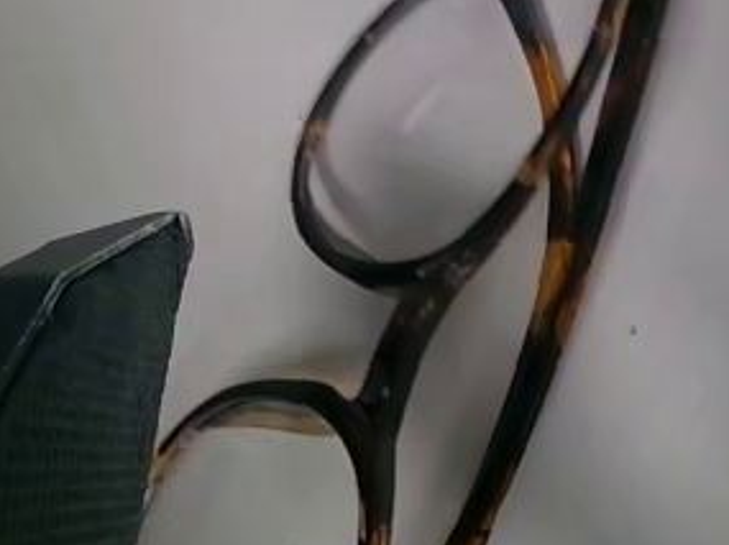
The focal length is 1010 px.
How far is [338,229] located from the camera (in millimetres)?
138

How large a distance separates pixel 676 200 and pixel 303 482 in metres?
0.059

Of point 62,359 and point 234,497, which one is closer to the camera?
point 62,359

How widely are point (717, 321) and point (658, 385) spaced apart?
0.034 feet

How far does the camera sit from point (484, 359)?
0.128 m

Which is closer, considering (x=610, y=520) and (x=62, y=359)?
(x=62, y=359)

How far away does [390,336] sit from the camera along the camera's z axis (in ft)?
0.434

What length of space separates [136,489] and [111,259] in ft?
0.068

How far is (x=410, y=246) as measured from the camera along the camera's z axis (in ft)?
0.442

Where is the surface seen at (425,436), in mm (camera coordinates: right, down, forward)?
(8, 20, 128)

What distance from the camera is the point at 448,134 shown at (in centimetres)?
13.7

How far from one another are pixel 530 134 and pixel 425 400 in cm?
3.8

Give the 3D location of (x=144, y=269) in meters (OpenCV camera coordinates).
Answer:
(-0.019, 0.000, 0.092)

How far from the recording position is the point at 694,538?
11.5 cm

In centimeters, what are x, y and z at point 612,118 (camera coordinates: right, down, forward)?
(3.3, -2.0, 13.0)

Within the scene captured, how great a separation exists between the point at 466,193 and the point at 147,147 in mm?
49

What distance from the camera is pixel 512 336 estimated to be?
0.128 meters

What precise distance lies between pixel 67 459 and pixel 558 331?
0.223 ft

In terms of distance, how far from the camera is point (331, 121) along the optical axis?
0.143 metres

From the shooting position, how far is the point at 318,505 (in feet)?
0.423
